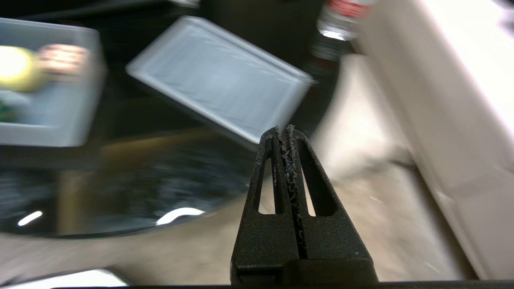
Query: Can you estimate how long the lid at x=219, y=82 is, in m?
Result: ~0.303m
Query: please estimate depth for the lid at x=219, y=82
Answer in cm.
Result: ~49.1cm
